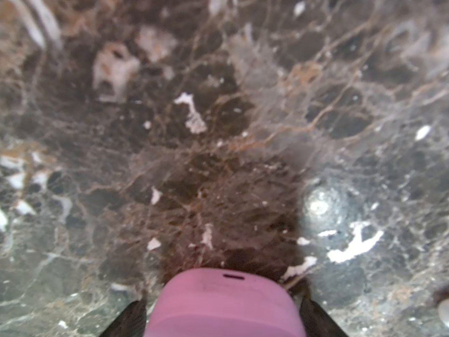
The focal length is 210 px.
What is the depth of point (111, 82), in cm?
6.6
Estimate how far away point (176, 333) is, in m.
0.070
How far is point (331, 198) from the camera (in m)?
0.077
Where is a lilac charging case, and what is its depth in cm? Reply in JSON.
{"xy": [224, 325], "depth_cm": 6.8}
